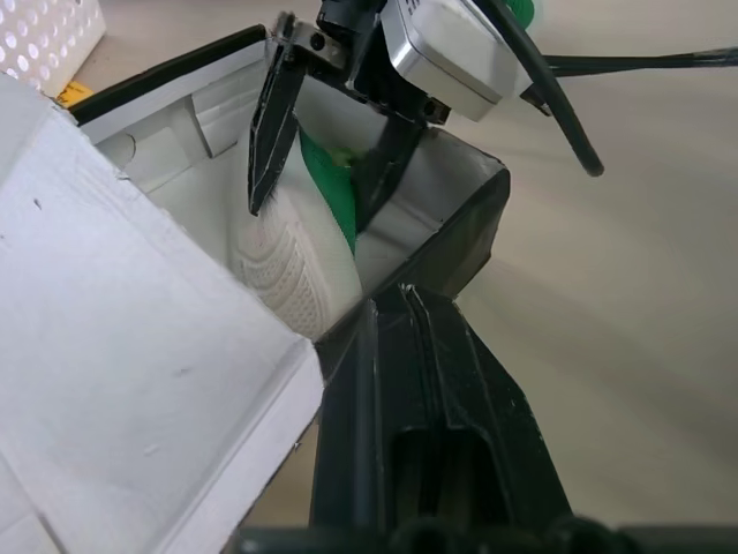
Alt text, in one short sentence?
A robot gripper holds a white and green shoe in an open box.
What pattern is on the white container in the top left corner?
Rows of round holes
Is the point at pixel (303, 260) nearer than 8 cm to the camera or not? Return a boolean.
False
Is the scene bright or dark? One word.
Bright
